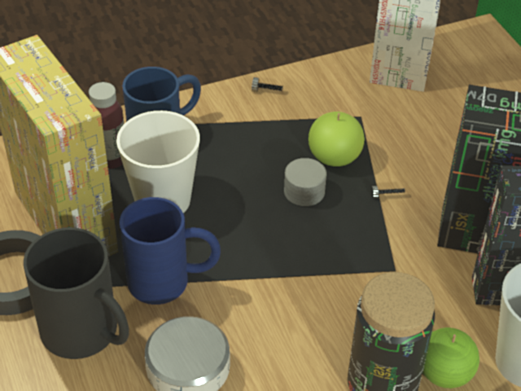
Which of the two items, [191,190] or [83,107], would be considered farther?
[191,190]

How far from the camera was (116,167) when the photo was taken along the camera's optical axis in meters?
1.249

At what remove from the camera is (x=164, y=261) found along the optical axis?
105.9 cm

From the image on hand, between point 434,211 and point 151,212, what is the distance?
341 millimetres

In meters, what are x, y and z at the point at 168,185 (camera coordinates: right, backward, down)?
(-0.101, -1.139, -0.011)

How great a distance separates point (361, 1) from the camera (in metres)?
2.935

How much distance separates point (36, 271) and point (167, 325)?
0.470ft

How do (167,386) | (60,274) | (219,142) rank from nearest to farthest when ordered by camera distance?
(167,386), (60,274), (219,142)

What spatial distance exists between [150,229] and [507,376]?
404mm

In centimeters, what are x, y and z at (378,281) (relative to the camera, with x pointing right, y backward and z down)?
(10.9, -95.7, 8.0)

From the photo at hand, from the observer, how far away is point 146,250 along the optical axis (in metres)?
1.043

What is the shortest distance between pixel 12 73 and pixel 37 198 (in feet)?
0.490

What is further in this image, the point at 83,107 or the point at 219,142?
the point at 219,142

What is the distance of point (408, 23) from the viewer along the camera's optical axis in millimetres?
1286

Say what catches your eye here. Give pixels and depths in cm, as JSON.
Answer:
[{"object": "bolt", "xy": [264, 85], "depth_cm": 134.3}, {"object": "box", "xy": [479, 164], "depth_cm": 107.0}]

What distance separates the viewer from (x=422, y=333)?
0.938 meters

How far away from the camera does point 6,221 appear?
1.189 m

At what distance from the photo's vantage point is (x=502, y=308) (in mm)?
995
